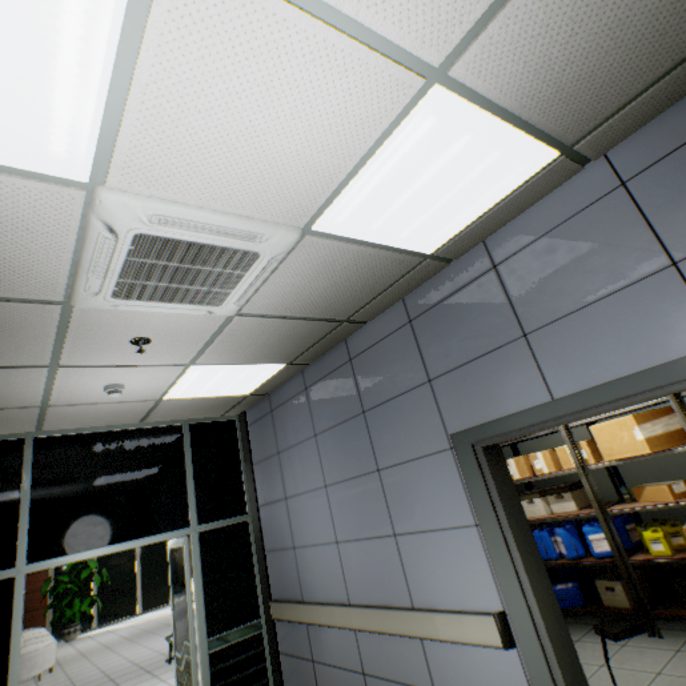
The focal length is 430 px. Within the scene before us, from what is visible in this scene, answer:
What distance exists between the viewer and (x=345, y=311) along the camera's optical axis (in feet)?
11.2

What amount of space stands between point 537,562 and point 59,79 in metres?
3.29

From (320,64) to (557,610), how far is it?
308 centimetres

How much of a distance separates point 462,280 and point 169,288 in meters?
1.92

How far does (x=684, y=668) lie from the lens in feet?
13.3

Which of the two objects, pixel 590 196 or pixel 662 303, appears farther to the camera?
pixel 590 196

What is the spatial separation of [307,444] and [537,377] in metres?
2.60

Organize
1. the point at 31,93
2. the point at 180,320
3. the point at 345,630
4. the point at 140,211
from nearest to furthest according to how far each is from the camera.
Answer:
the point at 31,93 → the point at 140,211 → the point at 180,320 → the point at 345,630

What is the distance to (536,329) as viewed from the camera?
255 centimetres

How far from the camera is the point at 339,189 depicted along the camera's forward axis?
2.03 meters

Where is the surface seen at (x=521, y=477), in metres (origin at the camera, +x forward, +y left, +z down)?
(5.93, -2.38, 1.78)

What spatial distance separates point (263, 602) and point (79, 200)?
493 centimetres

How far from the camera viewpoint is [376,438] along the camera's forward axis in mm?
3657

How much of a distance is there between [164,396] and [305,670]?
303cm

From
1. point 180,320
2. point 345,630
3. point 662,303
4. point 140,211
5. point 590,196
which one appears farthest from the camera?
point 345,630

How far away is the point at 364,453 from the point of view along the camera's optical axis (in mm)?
3776

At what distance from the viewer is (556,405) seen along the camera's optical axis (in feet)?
8.00

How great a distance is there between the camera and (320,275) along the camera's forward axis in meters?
2.76

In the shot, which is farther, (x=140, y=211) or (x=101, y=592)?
(x=101, y=592)

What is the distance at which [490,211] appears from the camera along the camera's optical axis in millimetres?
2533

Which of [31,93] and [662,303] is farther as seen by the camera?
[662,303]

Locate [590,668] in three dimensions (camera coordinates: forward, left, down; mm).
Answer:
(4420, -2371, 3097)

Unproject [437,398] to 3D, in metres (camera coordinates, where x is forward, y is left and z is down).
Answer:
(3.14, -0.68, 0.39)
